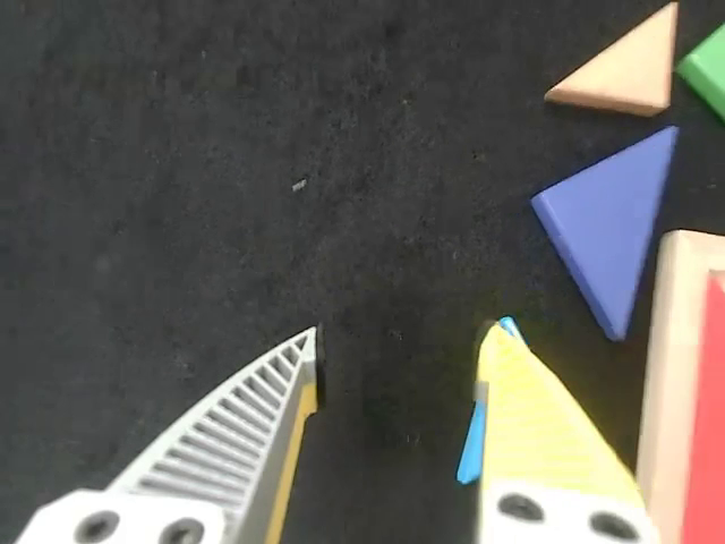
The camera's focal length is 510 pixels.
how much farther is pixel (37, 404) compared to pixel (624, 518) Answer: approx. 8.0 cm
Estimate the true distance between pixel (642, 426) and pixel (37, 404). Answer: approx. 17.5 cm
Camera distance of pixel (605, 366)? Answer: approx. 15.3 cm
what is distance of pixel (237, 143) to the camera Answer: approx. 16.0 cm
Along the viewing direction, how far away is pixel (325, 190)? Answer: approx. 15.9 cm
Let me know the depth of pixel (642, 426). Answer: approx. 14.8 cm
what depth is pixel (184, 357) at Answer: approx. 15.3 cm
